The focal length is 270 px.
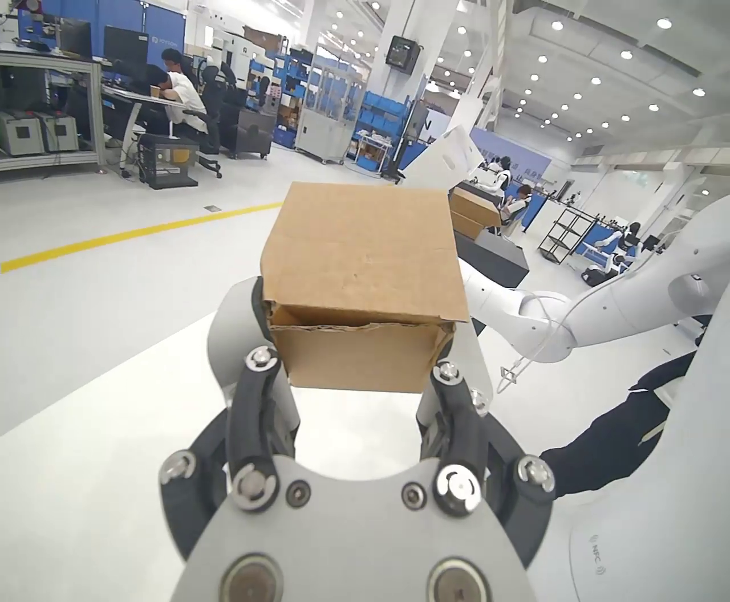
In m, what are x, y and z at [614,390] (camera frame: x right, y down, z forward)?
(2.350, 0.782, 2.335)

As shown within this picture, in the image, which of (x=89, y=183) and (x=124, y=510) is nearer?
(x=124, y=510)

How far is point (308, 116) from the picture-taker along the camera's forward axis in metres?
5.64

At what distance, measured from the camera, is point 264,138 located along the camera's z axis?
4300mm

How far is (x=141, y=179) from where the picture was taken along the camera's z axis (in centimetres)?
252.5

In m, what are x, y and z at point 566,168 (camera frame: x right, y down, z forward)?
(5.857, -3.810, 7.267)

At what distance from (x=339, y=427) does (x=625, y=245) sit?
7.05m

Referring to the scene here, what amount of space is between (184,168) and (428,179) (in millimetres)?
2689

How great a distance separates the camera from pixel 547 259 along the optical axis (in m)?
5.73

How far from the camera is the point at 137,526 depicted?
0.33 m

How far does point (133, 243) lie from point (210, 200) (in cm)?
108.7

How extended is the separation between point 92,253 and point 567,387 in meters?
3.52

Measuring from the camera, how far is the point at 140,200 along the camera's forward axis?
224.5 centimetres

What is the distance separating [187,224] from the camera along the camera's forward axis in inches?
86.23

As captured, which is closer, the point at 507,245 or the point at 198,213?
the point at 507,245

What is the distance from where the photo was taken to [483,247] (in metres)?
1.12

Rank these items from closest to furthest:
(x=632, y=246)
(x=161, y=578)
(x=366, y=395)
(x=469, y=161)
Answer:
(x=161, y=578) < (x=366, y=395) < (x=469, y=161) < (x=632, y=246)

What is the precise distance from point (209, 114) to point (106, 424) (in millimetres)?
3673

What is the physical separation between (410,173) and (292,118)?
748.8cm

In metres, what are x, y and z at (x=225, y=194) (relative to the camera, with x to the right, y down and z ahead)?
(-1.428, -1.211, 2.931)

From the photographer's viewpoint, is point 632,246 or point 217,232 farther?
point 632,246

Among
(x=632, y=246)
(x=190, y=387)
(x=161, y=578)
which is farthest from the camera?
(x=632, y=246)

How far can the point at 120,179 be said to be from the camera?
2.43 metres
